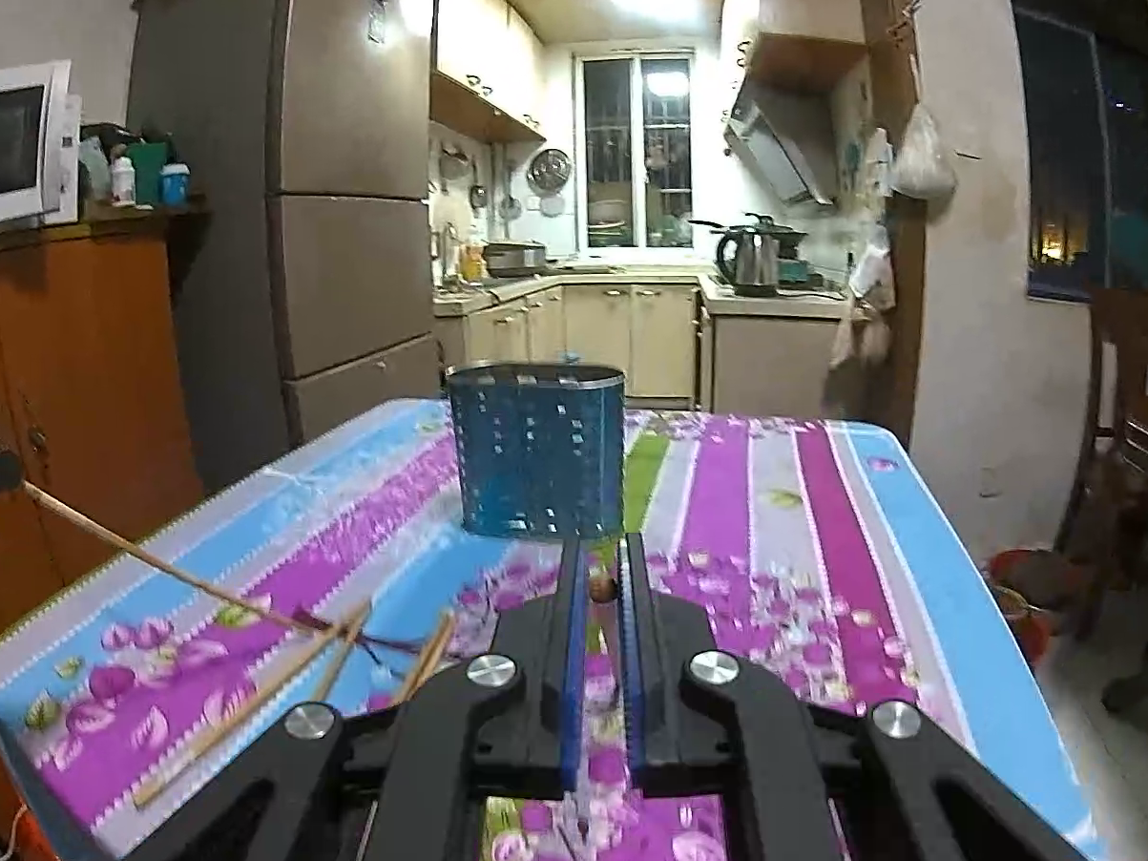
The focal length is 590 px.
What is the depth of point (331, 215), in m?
1.042
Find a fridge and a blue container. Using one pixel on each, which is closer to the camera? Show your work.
Fridge: at (284, 49), depth ≈ 80.9 cm
Blue container: at (539, 432), depth ≈ 46.9 cm
Depths: 46.9 < 80.9
Closer to the camera: blue container
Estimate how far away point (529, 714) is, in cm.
7.2
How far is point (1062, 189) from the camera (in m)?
1.293
